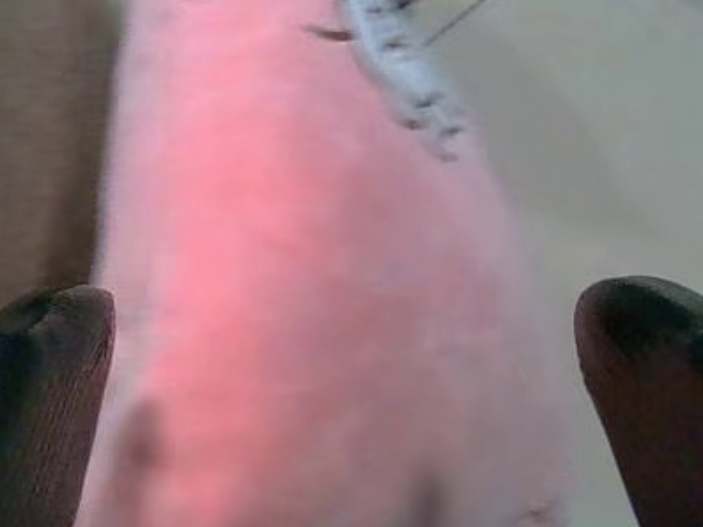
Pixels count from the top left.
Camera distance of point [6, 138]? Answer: Approx. 19.2 centimeters.
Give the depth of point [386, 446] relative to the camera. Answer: Approx. 19.6 centimeters.
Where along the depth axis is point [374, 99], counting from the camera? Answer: Approx. 22.0 centimeters.
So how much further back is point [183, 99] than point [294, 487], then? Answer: Approx. 3.1 centimeters.
